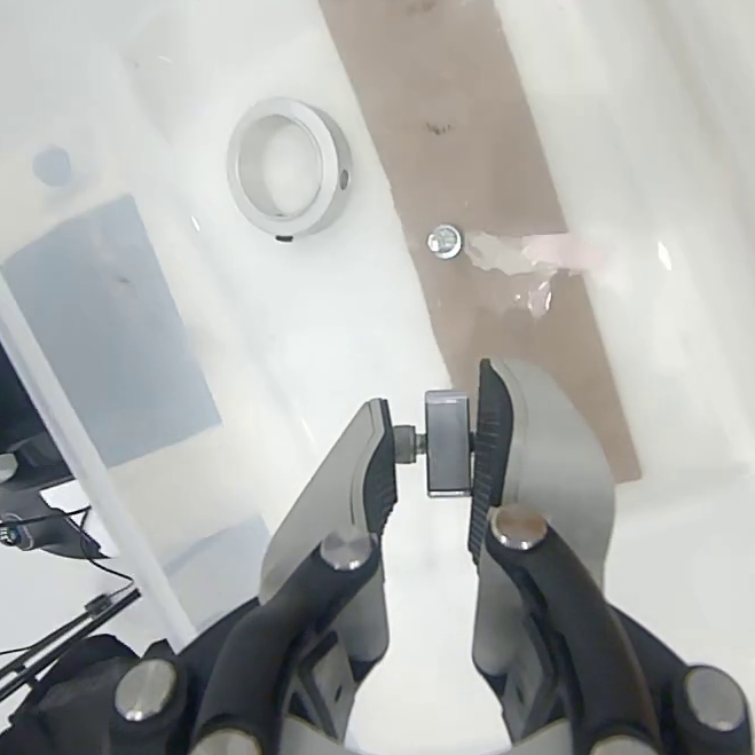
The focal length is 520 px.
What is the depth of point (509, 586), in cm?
8.0
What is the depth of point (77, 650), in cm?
82.0
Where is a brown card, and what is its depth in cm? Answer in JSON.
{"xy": [414, 22], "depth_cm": 19.0}
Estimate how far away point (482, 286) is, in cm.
20.8
